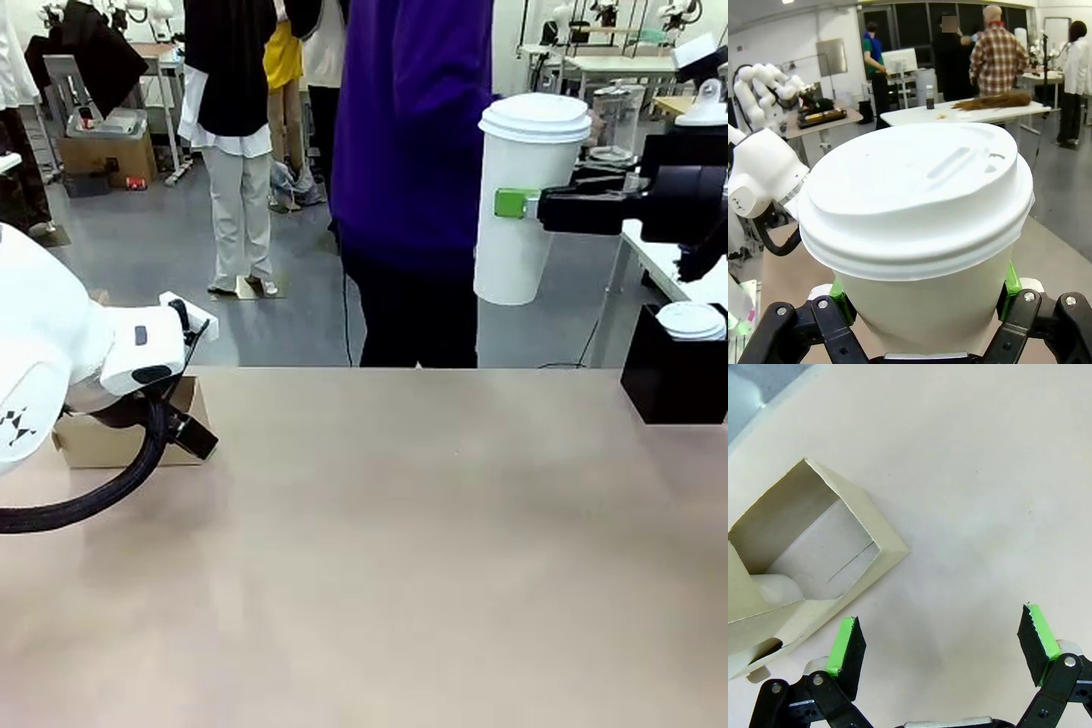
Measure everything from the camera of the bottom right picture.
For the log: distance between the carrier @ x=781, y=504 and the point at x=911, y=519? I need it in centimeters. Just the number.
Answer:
11
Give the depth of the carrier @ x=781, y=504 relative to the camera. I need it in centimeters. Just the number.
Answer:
20
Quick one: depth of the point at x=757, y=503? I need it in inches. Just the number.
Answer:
7
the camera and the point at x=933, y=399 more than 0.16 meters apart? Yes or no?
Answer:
Yes.
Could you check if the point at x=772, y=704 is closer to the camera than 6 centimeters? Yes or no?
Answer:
No.
